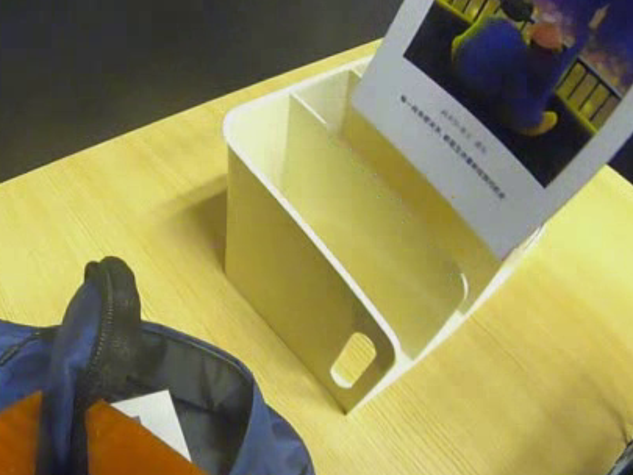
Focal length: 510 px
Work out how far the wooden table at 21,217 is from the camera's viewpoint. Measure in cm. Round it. 49 cm
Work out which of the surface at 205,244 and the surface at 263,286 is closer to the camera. The surface at 263,286
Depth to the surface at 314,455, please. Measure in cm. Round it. 40 cm
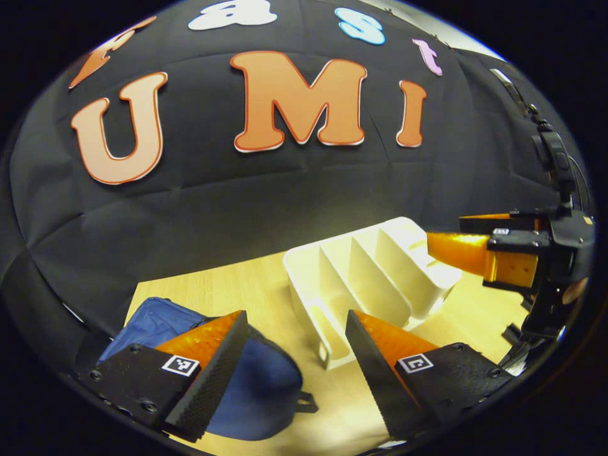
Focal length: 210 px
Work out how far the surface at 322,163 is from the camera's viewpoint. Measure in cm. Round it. 54 cm
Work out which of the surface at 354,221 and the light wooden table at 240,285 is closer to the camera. The light wooden table at 240,285
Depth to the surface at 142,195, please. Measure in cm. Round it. 40 cm
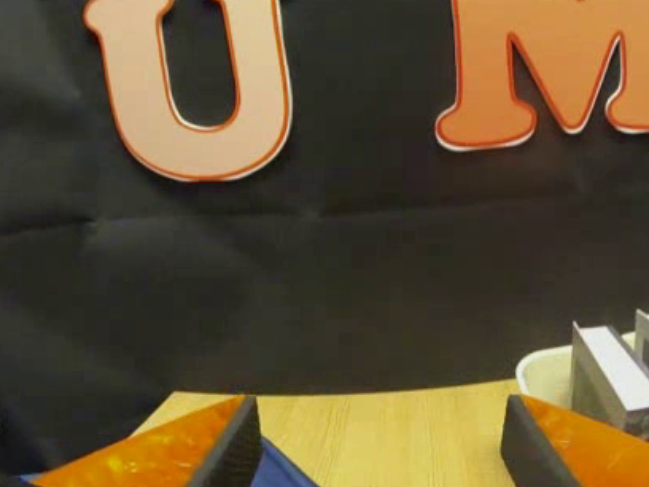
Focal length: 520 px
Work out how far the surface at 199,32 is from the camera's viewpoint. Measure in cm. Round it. 58 cm
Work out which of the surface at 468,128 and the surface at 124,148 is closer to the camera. The surface at 468,128
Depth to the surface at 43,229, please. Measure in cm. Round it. 69 cm
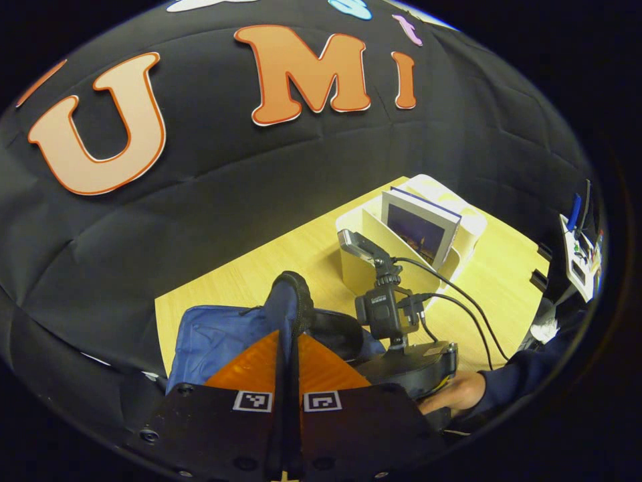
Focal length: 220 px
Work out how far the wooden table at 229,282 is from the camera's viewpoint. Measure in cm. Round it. 55 cm
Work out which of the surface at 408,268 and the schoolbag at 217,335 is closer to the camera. The schoolbag at 217,335
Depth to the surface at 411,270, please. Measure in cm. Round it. 41 cm
